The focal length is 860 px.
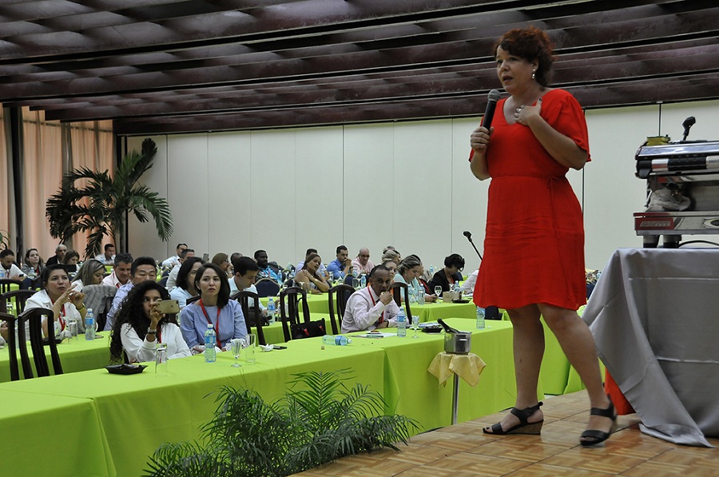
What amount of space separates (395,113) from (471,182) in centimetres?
183

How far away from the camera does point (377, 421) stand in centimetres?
270

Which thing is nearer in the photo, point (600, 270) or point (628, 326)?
point (628, 326)

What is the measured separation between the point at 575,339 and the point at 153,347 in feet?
8.14

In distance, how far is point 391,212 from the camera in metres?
15.8

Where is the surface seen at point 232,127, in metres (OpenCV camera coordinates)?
(-2.46, -2.16, 16.80)

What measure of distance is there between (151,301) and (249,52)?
6033 mm

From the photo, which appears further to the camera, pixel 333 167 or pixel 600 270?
pixel 333 167

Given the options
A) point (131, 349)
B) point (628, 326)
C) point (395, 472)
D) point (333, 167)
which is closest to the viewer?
point (395, 472)

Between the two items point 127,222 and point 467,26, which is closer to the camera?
point 467,26

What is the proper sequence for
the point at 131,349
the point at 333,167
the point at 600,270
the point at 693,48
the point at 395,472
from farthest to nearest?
1. the point at 333,167
2. the point at 600,270
3. the point at 693,48
4. the point at 131,349
5. the point at 395,472

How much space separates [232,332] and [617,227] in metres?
9.91

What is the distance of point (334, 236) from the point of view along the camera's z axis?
16391mm

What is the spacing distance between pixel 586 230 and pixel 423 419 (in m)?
10.0

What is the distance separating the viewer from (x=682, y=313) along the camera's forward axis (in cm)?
283

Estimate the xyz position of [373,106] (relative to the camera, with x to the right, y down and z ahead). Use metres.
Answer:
(0.25, -2.34, 15.33)

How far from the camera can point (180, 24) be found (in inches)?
352

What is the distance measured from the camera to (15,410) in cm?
276

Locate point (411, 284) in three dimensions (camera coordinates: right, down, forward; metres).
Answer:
(0.53, 0.47, 8.72)

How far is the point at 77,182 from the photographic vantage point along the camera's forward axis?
55.4 ft

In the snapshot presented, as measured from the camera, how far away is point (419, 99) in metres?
14.0

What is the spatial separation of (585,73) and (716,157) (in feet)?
29.9

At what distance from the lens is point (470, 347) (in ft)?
16.0
